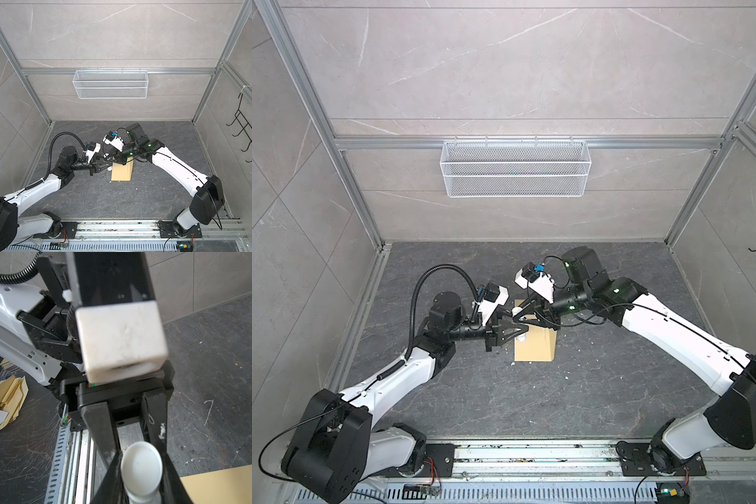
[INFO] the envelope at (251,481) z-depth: 23.8 cm
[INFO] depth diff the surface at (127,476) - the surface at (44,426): -43.4 cm
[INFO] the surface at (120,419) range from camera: 15.0 cm
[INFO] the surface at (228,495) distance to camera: 24.2 cm
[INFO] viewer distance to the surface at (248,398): 30.9 cm
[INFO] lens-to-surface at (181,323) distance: 53.4 cm
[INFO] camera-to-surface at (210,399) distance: 34.5 cm
